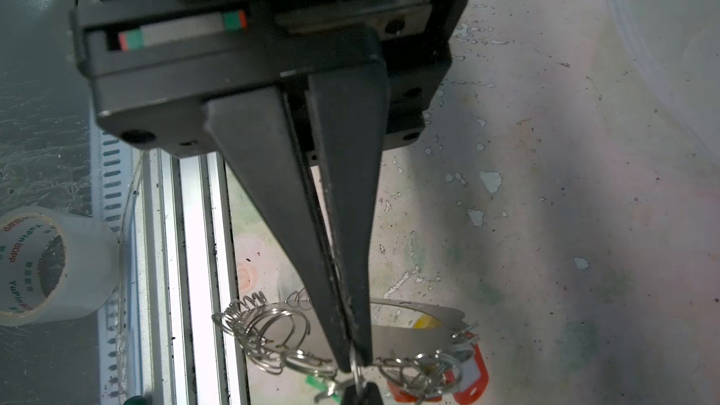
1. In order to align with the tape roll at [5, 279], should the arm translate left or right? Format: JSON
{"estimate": "left"}
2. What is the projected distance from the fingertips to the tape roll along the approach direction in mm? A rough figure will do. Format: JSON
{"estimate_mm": 156}
